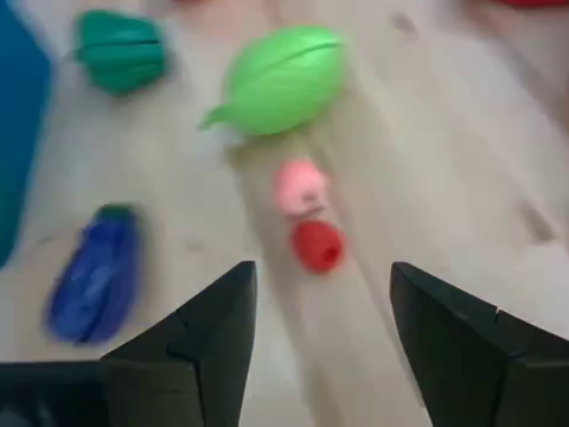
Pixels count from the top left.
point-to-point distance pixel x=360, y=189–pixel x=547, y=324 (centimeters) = 10.3
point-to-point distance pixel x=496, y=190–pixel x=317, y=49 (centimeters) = 11.2
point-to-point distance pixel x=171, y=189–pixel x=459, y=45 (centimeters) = 18.8
